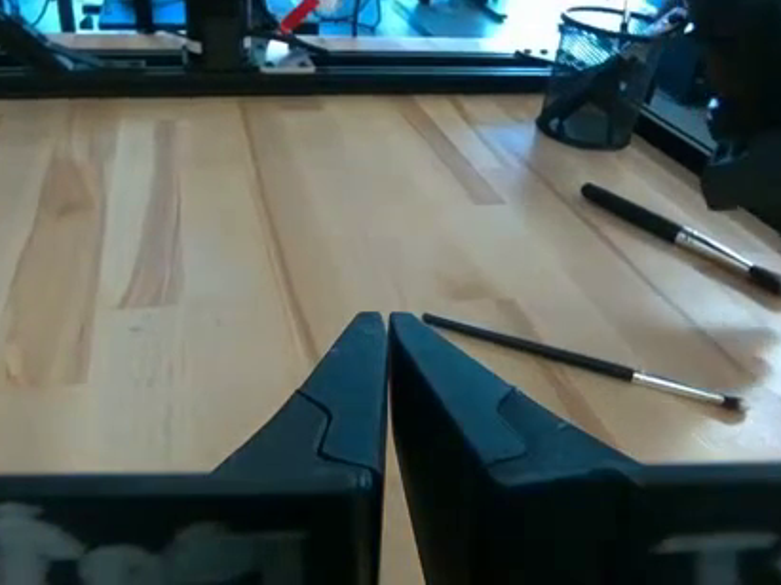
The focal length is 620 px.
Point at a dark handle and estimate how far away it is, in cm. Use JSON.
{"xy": [648, 221], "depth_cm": 41.1}
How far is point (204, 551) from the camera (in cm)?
3.4
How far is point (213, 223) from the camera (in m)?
0.377
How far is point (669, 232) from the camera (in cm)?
40.2
